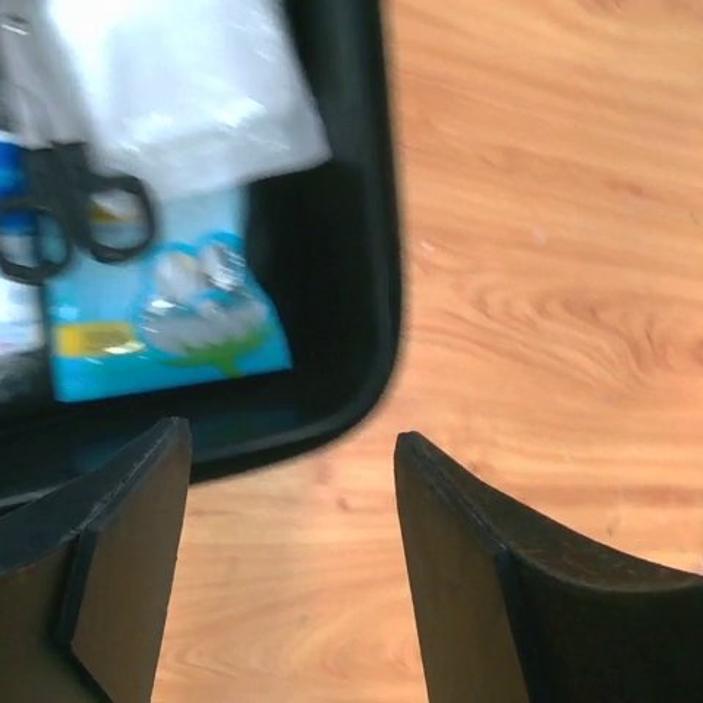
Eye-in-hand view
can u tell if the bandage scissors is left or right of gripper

left

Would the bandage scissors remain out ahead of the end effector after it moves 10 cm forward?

yes

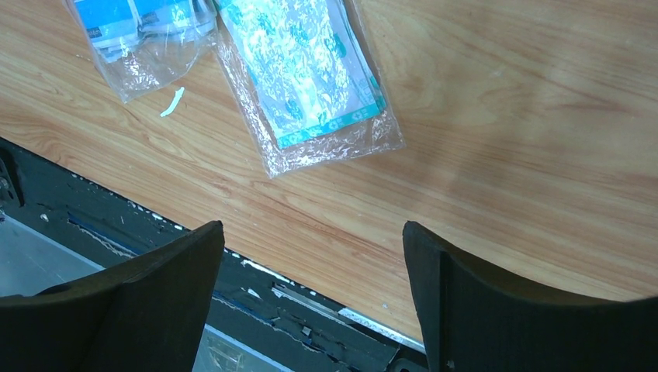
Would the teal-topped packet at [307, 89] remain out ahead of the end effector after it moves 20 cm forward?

no

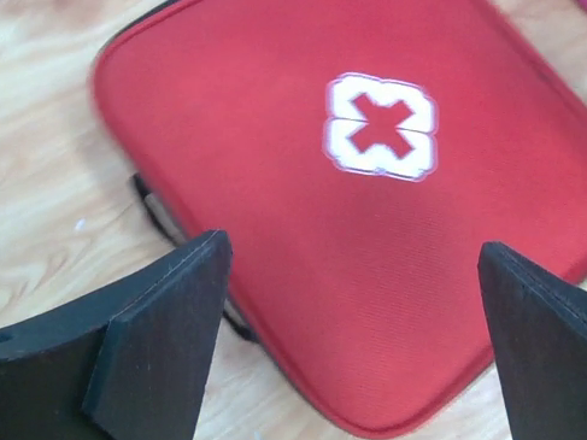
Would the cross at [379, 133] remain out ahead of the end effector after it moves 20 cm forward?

no

